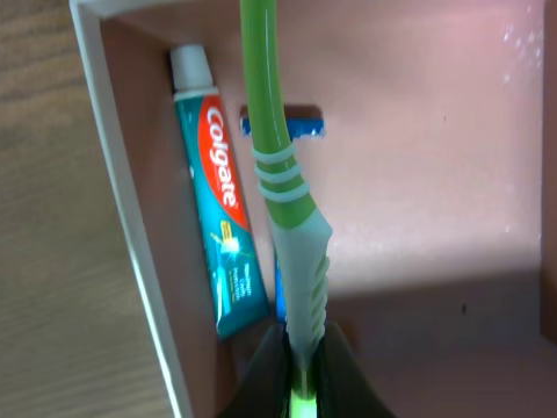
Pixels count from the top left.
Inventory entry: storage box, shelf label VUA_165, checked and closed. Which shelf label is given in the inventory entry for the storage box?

VUA_165

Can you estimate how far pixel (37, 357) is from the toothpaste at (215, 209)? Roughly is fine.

0.15 m

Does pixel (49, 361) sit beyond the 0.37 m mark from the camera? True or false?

false

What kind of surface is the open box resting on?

A wooden surface

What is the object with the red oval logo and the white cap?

A tube of Colgate toothpaste

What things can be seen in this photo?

A toothpaste tube, a green and white handle held by a dark gripper, a small blue item and a box on a wooden surface.

